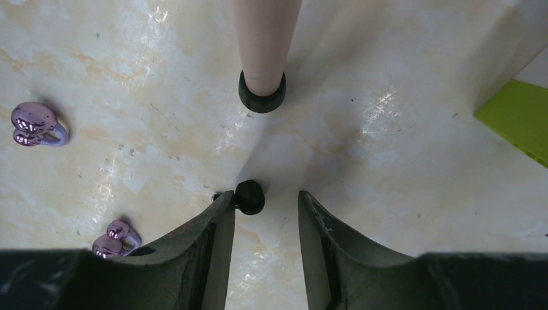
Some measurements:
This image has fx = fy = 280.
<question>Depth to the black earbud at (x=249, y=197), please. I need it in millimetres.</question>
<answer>roughly 148 millimetres</answer>
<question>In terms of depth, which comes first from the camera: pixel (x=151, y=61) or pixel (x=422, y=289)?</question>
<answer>pixel (x=422, y=289)</answer>
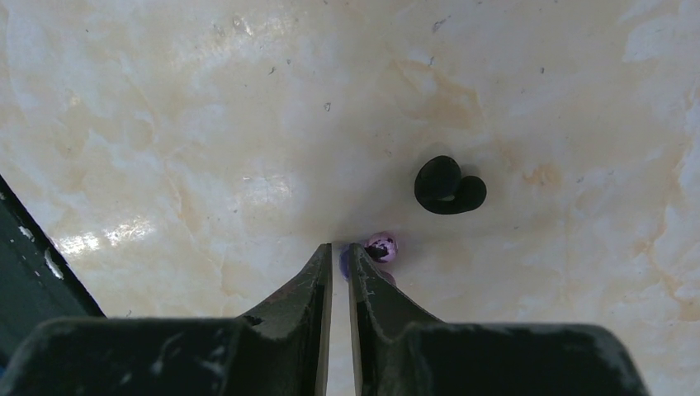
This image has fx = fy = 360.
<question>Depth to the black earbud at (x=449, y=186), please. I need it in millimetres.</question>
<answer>roughly 134 millimetres</answer>
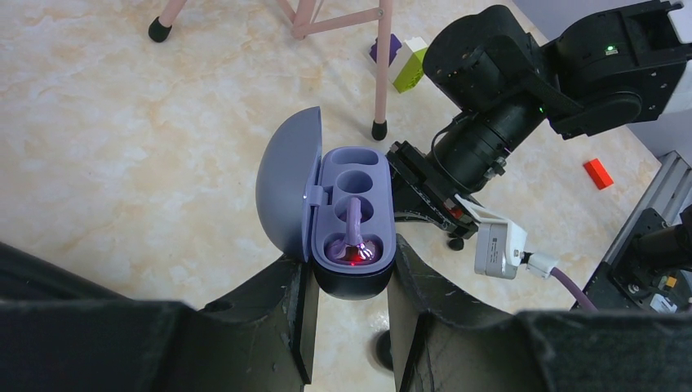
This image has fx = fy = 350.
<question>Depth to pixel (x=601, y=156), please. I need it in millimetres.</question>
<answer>roughly 628 millimetres</answer>
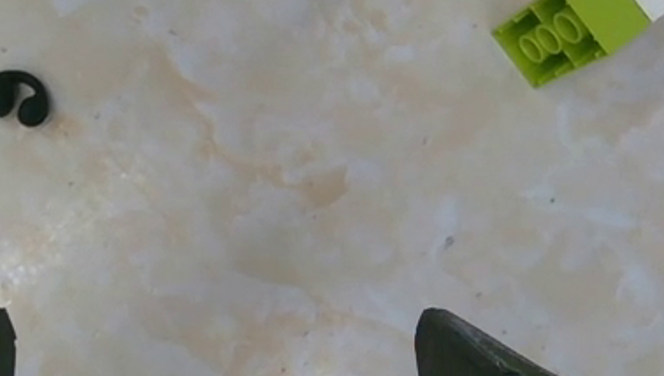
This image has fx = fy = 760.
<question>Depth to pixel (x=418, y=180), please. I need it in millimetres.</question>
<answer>roughly 332 millimetres</answer>
